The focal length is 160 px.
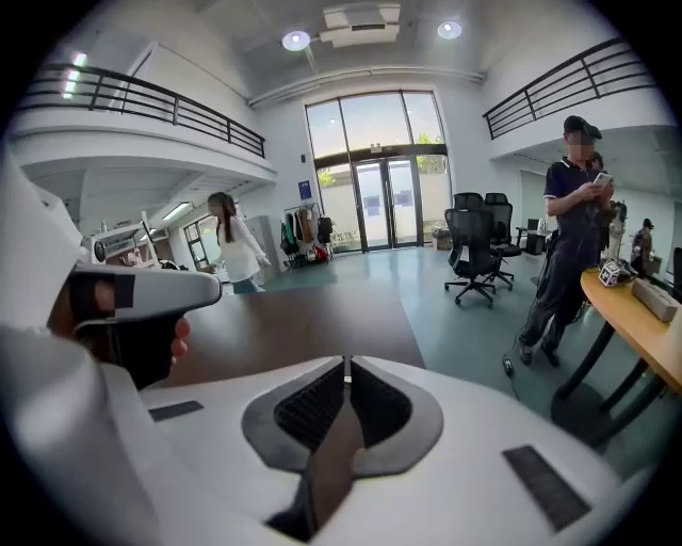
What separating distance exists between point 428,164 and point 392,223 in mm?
1932

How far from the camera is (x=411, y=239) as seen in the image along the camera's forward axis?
4313mm

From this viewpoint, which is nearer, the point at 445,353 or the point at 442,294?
the point at 445,353

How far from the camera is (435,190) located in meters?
3.744

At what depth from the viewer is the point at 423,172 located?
11.842 ft

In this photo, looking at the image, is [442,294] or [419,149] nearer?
[442,294]

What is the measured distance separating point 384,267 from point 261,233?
3.253 m

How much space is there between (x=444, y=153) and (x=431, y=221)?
1.972 m

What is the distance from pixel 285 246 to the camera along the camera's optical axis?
4064mm

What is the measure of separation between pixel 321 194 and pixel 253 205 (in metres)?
1.997

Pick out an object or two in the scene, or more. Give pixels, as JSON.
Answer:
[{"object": "cap", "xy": [583, 125]}]

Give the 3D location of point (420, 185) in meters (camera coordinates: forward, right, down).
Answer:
(3.745, 1.999, -2.531)

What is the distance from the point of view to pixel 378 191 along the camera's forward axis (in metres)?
3.928

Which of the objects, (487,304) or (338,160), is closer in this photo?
(487,304)

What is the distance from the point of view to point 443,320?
4.694 ft

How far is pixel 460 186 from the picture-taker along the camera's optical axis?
3.358m

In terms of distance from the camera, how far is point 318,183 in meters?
3.848

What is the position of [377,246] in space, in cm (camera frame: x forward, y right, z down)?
(446.1, 90.5, -91.7)
